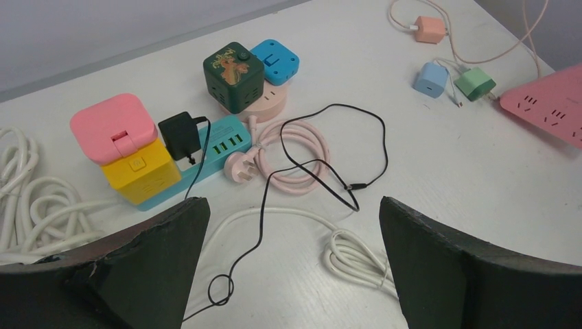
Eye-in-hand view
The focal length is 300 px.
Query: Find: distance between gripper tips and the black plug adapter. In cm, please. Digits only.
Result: 20.5
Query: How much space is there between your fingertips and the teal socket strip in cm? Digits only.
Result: 23.7
